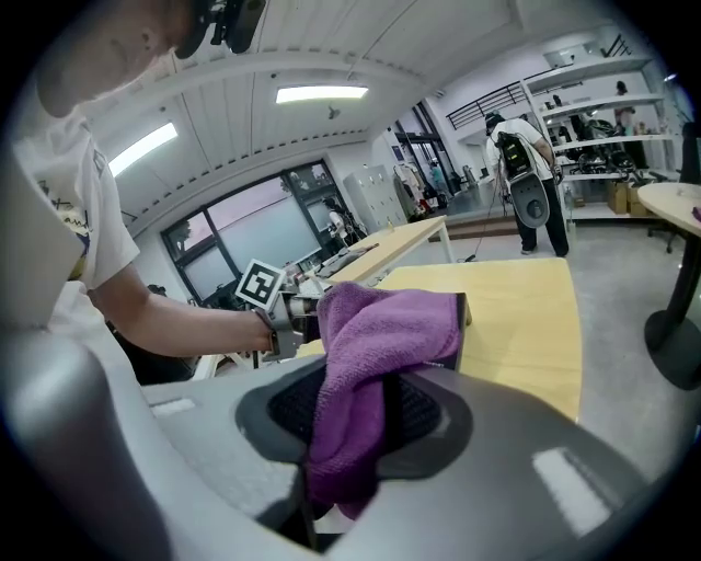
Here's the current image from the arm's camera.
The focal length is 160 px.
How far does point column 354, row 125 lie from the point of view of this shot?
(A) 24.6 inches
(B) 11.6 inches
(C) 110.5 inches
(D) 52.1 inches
(C) 110.5 inches
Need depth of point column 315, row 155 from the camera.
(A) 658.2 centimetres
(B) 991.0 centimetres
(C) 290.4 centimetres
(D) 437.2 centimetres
(C) 290.4 centimetres
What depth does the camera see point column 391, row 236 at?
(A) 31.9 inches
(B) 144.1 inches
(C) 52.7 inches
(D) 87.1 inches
(C) 52.7 inches
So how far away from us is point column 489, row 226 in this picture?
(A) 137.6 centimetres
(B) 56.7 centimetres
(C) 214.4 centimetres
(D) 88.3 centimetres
(C) 214.4 centimetres
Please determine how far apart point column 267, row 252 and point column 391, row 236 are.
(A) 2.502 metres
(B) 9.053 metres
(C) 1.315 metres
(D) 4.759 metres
(A) 2.502 metres
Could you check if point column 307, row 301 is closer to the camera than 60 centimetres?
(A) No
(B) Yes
(B) Yes
